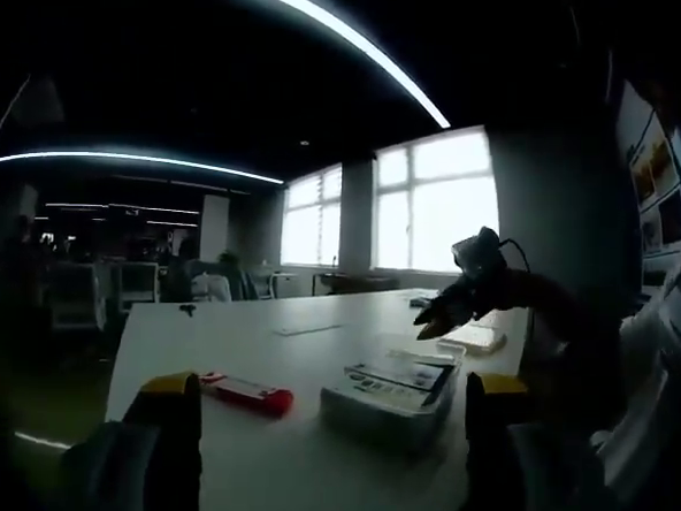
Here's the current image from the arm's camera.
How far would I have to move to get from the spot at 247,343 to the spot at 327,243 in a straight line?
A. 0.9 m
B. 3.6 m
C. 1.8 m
B
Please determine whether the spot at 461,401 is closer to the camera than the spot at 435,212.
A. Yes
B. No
A
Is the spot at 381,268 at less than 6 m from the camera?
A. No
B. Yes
B
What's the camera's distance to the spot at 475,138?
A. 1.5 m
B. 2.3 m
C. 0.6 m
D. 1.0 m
B
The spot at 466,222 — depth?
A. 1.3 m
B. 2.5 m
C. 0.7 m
B
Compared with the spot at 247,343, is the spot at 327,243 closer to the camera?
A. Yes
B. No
B
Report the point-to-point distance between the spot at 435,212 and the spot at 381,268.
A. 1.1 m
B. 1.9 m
A
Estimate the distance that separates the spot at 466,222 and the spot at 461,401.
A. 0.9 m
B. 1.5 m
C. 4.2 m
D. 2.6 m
D
